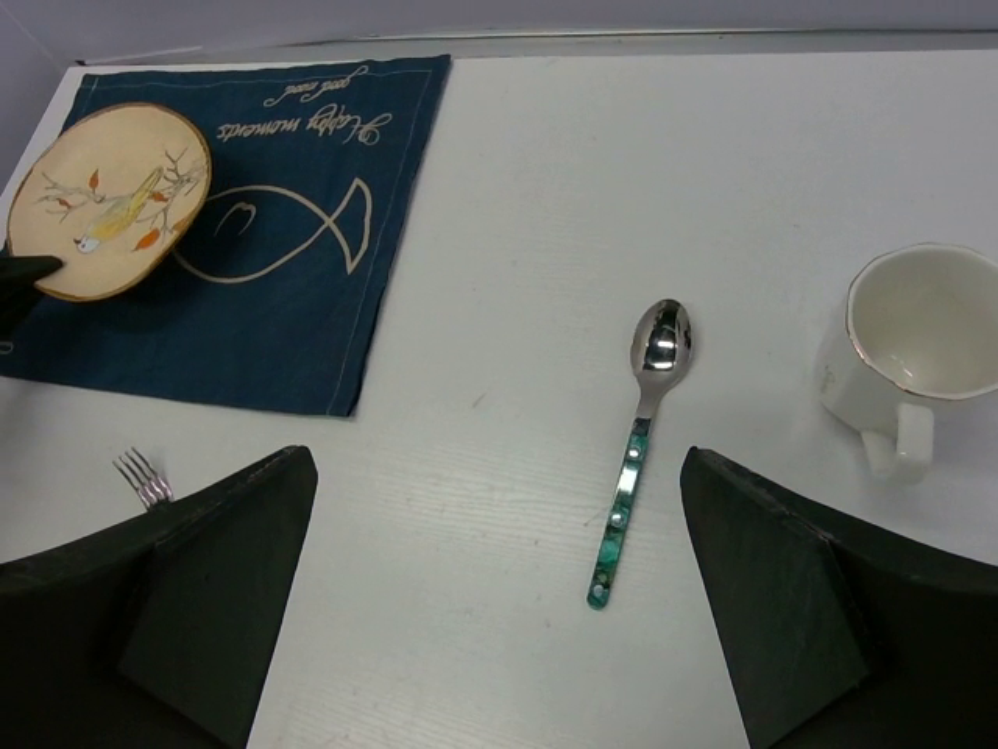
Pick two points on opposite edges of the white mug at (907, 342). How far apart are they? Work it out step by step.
Real size ~ 11.8 cm
Edges: (907, 248), (907, 482)
Apparent size = 482 - 248 = 234 px
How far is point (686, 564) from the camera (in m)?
0.39
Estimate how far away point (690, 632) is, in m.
0.37
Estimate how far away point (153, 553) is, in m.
0.08
